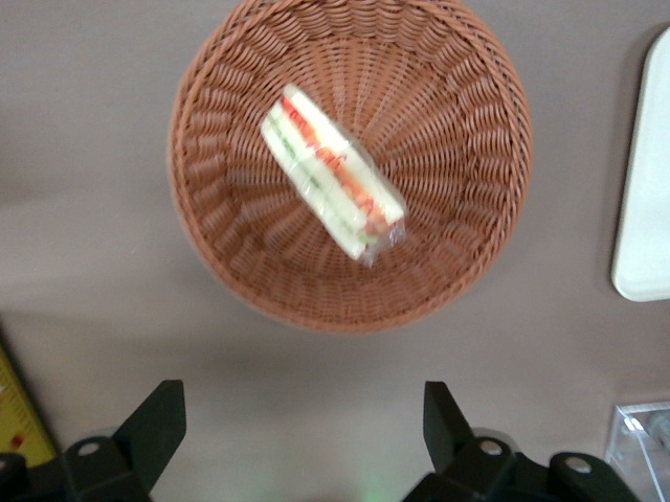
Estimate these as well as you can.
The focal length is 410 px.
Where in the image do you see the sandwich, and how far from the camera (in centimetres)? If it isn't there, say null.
<332, 188>, 28.4 cm
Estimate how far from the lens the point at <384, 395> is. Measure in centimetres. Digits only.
48.6
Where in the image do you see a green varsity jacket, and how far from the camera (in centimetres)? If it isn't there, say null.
null
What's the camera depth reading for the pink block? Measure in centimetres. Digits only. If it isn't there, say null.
null
